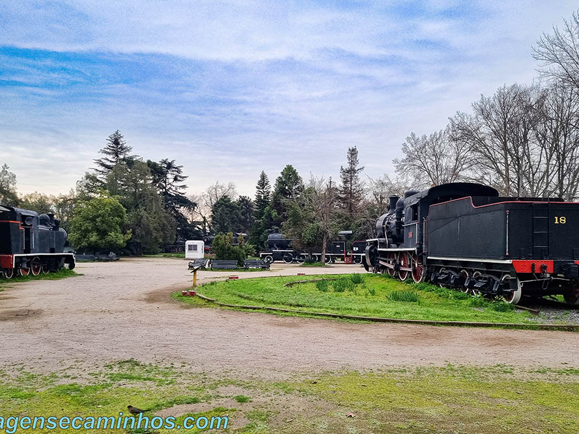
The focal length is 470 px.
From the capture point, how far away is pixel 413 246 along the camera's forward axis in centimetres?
1898

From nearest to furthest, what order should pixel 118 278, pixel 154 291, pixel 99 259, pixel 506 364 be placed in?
pixel 506 364, pixel 154 291, pixel 118 278, pixel 99 259

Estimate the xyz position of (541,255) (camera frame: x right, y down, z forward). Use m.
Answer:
(6.58, 1.00, 12.33)

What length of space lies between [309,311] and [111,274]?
18.7 metres

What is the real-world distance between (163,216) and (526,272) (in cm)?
5489

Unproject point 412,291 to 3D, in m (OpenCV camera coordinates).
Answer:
(4.32, 2.61, 16.56)

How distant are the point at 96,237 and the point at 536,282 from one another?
147 feet

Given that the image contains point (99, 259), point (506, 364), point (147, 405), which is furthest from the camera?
point (99, 259)

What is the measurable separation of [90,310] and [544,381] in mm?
10483

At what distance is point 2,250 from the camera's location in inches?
902

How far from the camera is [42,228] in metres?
26.3

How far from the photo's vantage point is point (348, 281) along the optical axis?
18630 mm

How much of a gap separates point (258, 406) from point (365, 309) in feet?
24.1

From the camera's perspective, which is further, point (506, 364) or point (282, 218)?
point (282, 218)

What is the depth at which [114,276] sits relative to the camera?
82.7 feet

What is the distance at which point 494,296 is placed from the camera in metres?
13.6

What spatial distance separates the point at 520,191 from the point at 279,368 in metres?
25.2

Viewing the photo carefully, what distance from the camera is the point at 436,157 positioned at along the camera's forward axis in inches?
1647

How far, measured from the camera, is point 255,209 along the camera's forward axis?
2805 inches

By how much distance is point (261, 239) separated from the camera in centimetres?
6002

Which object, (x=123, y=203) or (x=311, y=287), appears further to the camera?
(x=123, y=203)

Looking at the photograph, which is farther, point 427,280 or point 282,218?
point 282,218

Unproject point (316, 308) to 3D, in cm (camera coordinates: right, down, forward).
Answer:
(70, 235, 1214)
